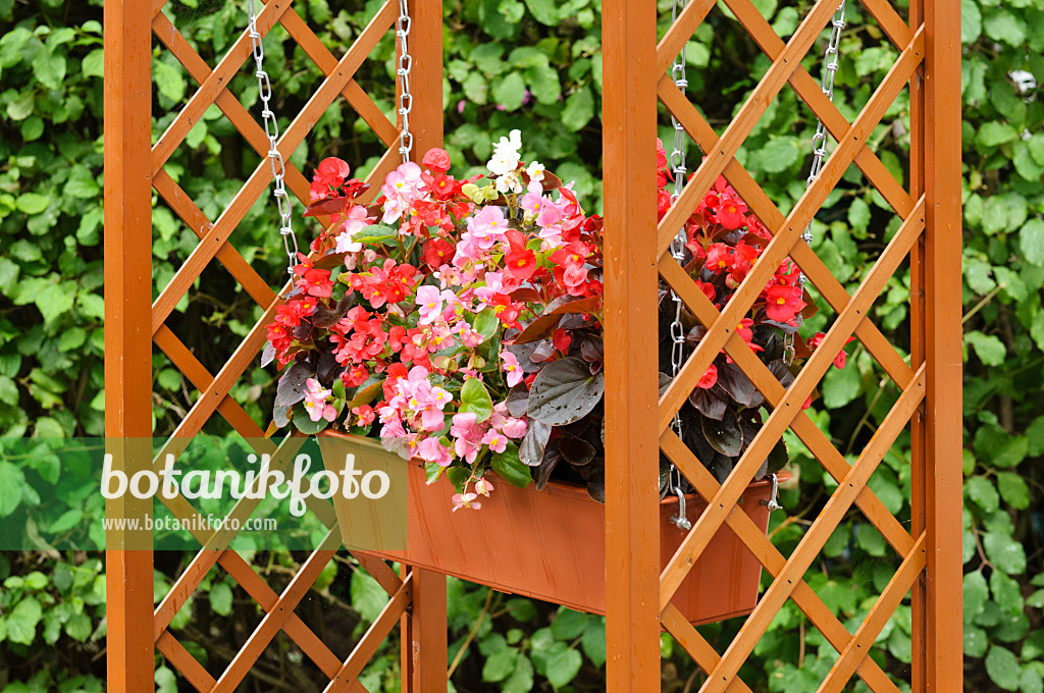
The estimated depth of the surface at <441, 514> from the camera is 193 cm.
Relative to the camera, the terracotta flower box sits at a depth of 175 cm.
Of the surface at <665, 44> and the surface at <348, 378>, the one with the larger depth is the surface at <348, 378>.
Along the camera's viewing axis, the surface at <433, 369> is 188 cm out.
The 3D distance between the terracotta flower box at pixel <565, 546> and the surface at <441, 514> comes to 24 cm.
